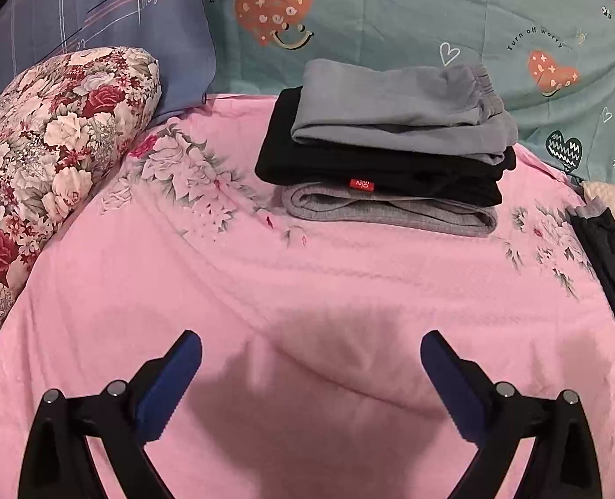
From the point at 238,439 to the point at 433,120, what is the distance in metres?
0.283

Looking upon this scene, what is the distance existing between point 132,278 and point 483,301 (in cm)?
33.7

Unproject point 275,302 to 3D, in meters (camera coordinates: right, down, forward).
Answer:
(-0.026, 0.042, 0.212)

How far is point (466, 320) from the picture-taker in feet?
0.675

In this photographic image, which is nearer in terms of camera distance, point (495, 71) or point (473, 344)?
point (473, 344)

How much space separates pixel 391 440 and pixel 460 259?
19.5 cm

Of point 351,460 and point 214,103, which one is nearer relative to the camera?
point 351,460

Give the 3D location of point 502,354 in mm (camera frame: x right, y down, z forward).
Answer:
(174, 92, 181)

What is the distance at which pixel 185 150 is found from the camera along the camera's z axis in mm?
340

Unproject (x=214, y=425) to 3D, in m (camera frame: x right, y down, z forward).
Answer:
(-0.061, 0.114, 0.141)

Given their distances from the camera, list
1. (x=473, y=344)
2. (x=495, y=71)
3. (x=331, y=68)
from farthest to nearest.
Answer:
(x=495, y=71), (x=331, y=68), (x=473, y=344)

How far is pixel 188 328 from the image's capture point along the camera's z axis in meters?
0.190

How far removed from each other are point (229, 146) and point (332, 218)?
0.199 meters

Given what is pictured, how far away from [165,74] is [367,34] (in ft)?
1.232

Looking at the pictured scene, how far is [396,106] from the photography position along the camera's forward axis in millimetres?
210

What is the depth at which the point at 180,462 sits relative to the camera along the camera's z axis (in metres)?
0.117

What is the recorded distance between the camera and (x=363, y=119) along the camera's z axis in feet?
0.668

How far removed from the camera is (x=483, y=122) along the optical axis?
0.631 ft

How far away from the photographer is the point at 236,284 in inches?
8.70

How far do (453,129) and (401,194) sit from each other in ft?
0.262

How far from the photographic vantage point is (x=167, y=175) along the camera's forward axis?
1.037 ft

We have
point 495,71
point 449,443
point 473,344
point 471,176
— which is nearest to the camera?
point 449,443

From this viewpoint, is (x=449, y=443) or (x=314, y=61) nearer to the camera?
(x=449, y=443)
